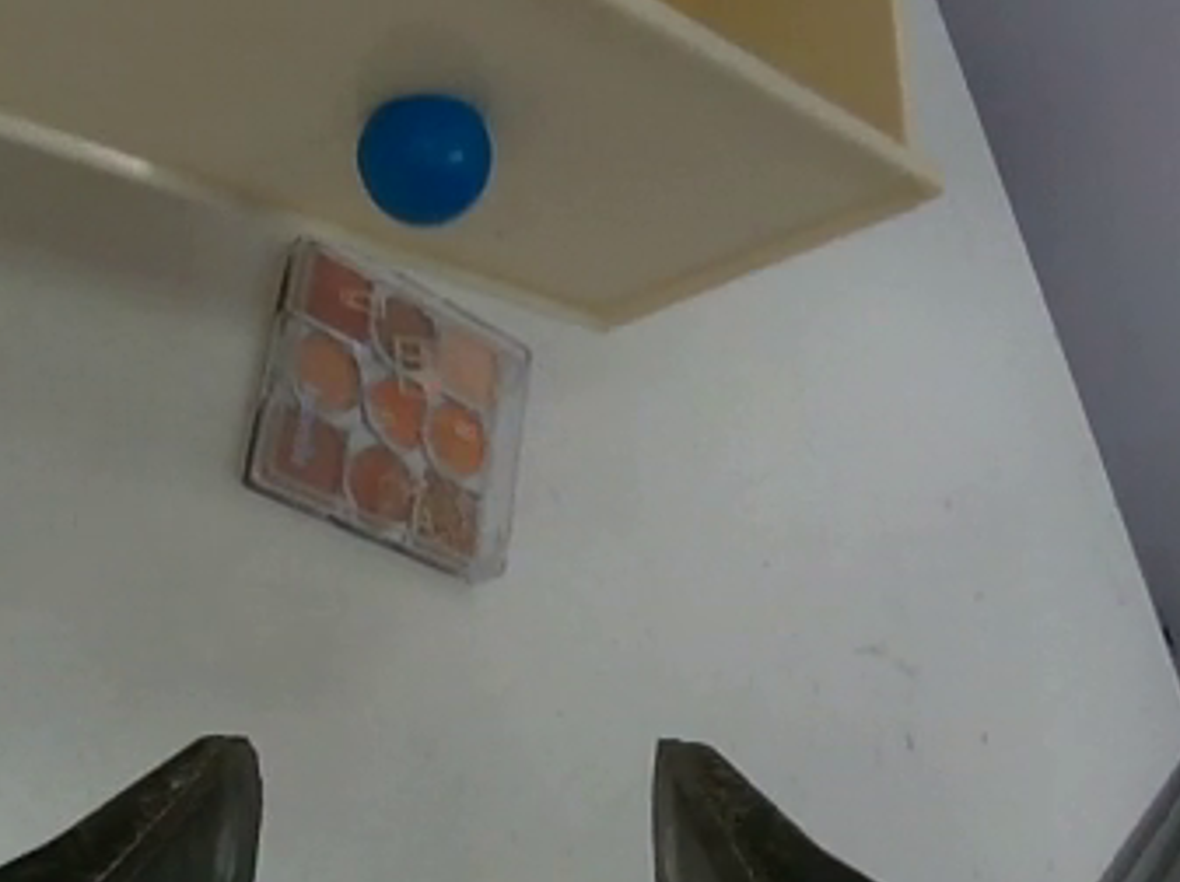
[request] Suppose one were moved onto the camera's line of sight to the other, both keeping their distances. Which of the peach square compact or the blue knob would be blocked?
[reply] the peach square compact
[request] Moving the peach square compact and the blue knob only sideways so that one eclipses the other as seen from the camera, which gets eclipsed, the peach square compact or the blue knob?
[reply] the peach square compact
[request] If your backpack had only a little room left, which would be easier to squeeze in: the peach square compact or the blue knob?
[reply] the blue knob
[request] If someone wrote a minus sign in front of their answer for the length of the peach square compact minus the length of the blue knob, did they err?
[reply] yes
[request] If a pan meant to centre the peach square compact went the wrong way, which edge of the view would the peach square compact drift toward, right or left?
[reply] left
